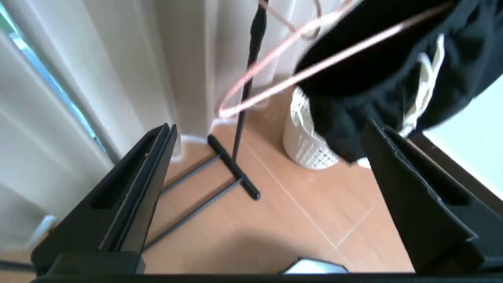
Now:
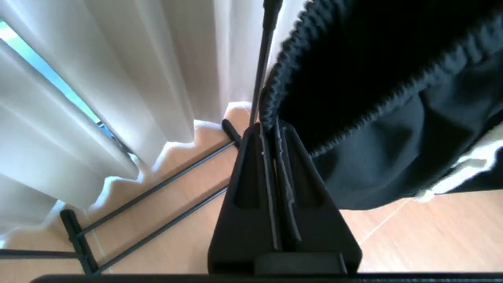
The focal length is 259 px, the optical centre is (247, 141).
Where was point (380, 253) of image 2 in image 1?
[359, 250]
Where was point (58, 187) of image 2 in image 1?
[50, 199]
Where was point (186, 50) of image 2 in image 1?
[178, 69]
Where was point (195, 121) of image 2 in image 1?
[182, 136]
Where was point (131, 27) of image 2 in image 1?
[134, 47]
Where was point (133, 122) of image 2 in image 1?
[126, 135]
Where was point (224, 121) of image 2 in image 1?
[209, 136]
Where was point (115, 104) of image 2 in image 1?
[112, 118]
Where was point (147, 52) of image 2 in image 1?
[146, 69]
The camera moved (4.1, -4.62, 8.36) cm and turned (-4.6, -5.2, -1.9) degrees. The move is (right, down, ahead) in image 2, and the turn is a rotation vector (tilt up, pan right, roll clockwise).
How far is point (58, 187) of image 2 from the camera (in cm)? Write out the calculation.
Same point in image 1: (50, 199)
Lens distortion: small
With the camera's turn undone = (50, 199) rotated by (4.6, 5.2, 1.9) degrees = (86, 169)
Shift in x = 86 − 58 = 28 px
Pixels from centre = 86 − 247 = -161 px
Depth = (focal length × move right − pixels from centre × move ahead) / shift = (259 × 4.1 − (-161) × 8.36) / 28 = (1061.9 − (-1345.96)) / 28 = 2407.86 / 28 = 86.0 cm
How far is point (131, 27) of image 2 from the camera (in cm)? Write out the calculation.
Same point in image 1: (134, 47)
Lens distortion: small
With the camera's turn undone = (134, 47) rotated by (4.6, 5.2, 1.9) degrees = (161, 23)
Shift in x = 161 − 131 = 30 px
Pixels from centre = 161 − 247 = -86 px
Depth = (focal length × move right − pixels from centre × move ahead) / shift = (259 × 4.1 − (-86) × 8.36) / 30 = (1061.9 − (-718.96)) / 30 = 1780.86 / 30 = 59.4 cm
